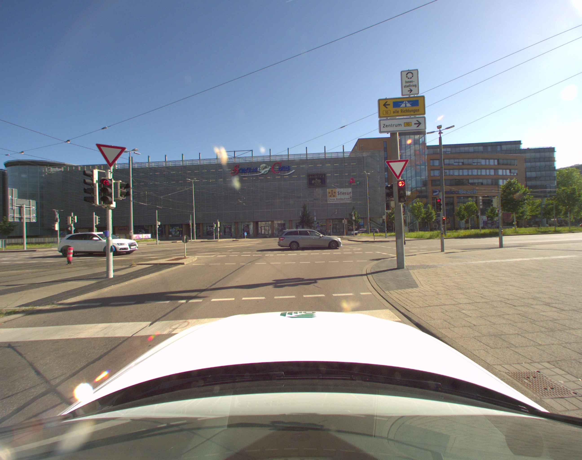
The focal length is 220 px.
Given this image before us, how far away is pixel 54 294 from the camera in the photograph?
17.2ft

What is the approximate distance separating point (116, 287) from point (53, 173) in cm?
9695

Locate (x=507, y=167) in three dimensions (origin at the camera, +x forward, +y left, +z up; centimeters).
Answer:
(6860, -6687, 1909)

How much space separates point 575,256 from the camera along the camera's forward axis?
27.9 ft

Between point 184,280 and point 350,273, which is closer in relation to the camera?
point 184,280

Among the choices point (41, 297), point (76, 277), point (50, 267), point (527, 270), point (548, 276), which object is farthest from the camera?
point (50, 267)

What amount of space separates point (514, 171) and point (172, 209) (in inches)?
4228

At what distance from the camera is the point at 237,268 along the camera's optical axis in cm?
875

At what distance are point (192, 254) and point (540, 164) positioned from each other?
109 metres

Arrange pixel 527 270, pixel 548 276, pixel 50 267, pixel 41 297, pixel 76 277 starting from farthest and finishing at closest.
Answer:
pixel 50 267, pixel 76 277, pixel 527 270, pixel 548 276, pixel 41 297

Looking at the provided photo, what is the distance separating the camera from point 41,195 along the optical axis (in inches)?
2651

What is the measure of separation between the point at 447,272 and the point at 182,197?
70.3 m

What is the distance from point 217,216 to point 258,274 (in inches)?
2392

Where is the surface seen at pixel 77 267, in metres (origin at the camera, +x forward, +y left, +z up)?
(9.66, 9.64, -1.70)

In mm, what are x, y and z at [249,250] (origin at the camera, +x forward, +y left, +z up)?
(16040, 3335, -1587)

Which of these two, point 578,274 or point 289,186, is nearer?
point 578,274

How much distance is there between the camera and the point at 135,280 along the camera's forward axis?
6.74 meters

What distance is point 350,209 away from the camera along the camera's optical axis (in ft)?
203

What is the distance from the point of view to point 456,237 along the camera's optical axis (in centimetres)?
2329

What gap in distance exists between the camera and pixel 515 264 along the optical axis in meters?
7.49

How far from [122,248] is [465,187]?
274ft

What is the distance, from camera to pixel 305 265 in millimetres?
9303
